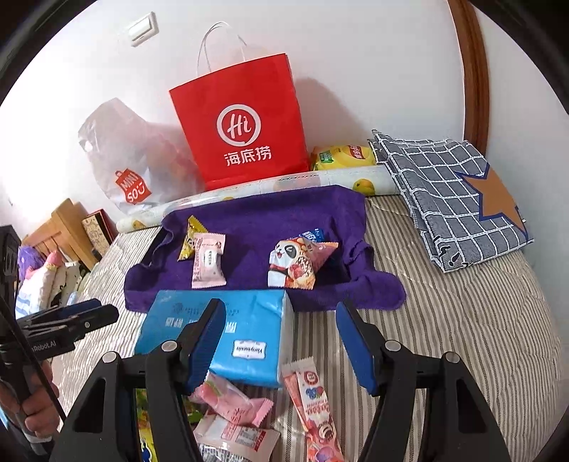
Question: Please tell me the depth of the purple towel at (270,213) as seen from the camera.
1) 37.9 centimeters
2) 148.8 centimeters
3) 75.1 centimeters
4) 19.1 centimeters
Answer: 1

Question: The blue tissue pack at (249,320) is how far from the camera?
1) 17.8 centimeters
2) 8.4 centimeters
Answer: 1

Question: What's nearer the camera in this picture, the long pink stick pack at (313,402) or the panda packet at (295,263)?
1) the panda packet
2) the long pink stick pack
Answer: 2

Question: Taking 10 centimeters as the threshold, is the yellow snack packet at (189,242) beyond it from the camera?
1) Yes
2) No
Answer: 1

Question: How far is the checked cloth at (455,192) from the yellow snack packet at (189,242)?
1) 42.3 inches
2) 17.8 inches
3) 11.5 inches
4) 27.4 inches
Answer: 2

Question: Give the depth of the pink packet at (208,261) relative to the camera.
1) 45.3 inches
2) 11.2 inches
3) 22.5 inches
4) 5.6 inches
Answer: 2

